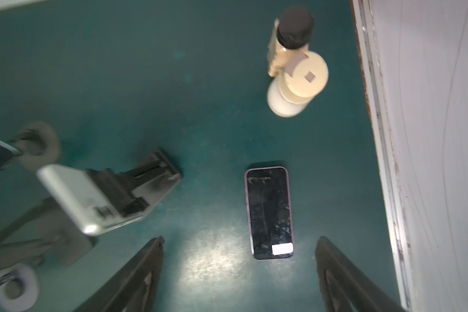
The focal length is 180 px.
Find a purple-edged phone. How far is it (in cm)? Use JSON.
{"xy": [268, 201], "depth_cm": 30.5}
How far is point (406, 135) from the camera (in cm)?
31.0
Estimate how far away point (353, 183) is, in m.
0.308
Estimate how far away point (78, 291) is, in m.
0.328
